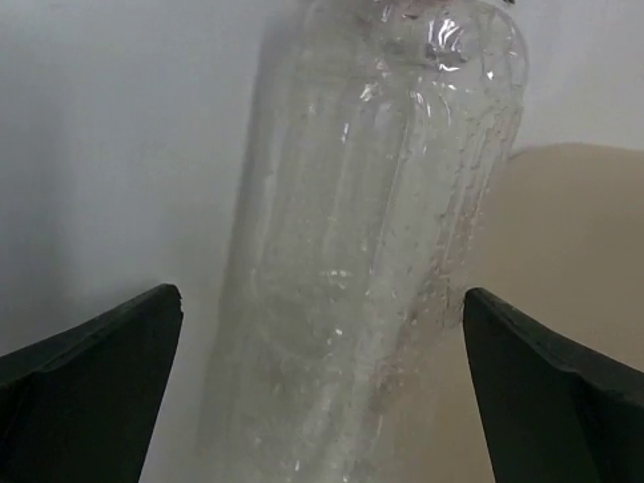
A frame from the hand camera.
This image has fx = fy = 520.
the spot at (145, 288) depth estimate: 6.2 in
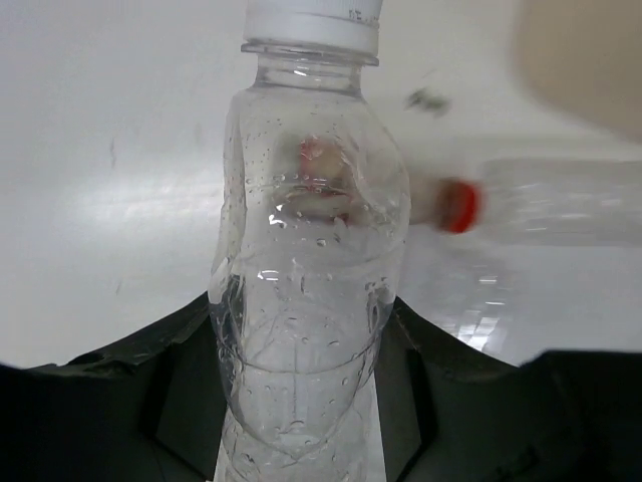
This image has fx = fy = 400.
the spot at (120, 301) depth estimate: 12.3 in
